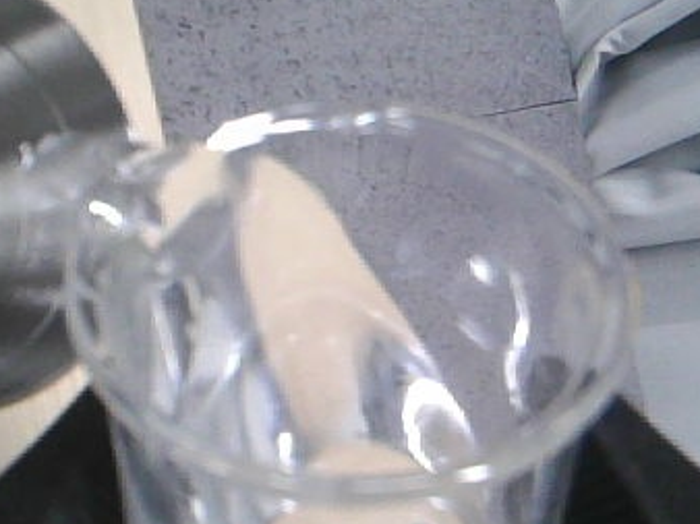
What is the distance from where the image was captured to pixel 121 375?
11.0 cm

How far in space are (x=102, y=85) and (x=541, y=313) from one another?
67 mm

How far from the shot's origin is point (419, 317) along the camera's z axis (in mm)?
129

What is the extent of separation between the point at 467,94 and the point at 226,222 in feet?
1.170

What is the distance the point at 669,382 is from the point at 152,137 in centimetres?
39.3

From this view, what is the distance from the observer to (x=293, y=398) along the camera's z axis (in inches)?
4.62

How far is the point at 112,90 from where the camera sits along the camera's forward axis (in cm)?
11.6

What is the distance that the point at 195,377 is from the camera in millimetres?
117

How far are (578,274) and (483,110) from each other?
1.054 ft

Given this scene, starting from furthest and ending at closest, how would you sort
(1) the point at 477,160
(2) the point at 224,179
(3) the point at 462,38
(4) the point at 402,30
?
(3) the point at 462,38
(4) the point at 402,30
(1) the point at 477,160
(2) the point at 224,179

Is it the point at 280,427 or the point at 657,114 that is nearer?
the point at 280,427

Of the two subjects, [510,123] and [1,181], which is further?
[510,123]

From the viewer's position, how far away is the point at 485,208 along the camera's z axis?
0.158 m

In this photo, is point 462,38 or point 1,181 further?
point 462,38

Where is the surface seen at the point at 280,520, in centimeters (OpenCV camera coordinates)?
(-0.7, 2.4, 9.9)

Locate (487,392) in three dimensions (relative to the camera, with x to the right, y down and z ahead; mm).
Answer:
(17, 16, 125)

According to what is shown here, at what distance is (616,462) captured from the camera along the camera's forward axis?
3.56 inches

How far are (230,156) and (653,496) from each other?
0.050m

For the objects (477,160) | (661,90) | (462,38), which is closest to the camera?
(477,160)

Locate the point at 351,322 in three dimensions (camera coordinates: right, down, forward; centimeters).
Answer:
(0.0, 0.7, 12.1)

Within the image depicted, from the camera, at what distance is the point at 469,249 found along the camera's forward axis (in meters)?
0.146

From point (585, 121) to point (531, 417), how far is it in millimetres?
457

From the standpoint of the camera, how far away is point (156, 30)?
0.305m
